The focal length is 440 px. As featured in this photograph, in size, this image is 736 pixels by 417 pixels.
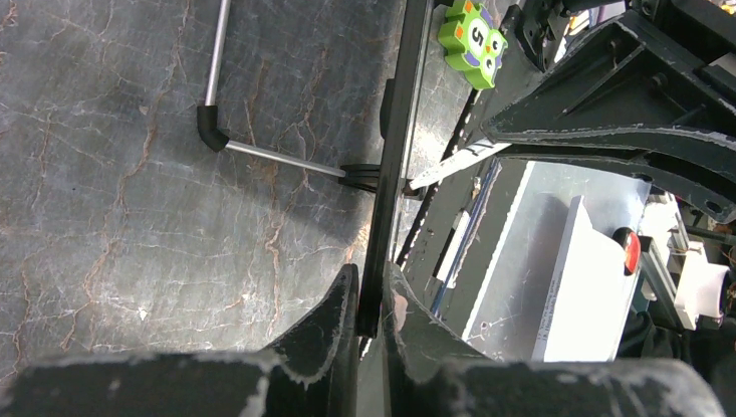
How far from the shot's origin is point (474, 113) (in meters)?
0.41

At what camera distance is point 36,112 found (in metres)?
0.19

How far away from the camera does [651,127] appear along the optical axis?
187 mm

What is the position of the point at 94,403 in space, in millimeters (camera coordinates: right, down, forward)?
(-21, 15, 32)

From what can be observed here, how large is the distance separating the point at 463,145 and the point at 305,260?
191 millimetres

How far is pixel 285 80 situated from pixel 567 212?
42.3cm

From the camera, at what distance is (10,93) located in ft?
0.61

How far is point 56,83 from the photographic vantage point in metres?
0.20

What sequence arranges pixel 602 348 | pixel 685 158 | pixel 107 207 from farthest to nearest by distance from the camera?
pixel 602 348
pixel 107 207
pixel 685 158

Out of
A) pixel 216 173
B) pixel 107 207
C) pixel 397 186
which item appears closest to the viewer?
pixel 397 186

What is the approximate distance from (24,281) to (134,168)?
0.228 ft

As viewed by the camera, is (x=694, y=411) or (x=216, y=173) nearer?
(x=694, y=411)

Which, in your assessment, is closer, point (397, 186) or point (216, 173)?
point (397, 186)

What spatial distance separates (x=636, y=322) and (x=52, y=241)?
3.112 feet

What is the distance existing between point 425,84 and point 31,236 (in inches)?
10.99

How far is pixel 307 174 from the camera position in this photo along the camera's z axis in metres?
0.29

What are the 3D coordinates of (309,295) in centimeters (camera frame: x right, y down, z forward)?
(-4.0, 6.1, 30.0)

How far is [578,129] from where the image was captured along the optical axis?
0.686 ft

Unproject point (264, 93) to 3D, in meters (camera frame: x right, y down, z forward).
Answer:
(-0.062, -0.069, 0.264)

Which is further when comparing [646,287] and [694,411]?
[646,287]

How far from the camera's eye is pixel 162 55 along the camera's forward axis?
225 millimetres

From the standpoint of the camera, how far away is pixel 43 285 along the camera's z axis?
0.657 feet

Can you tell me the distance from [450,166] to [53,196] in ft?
0.64
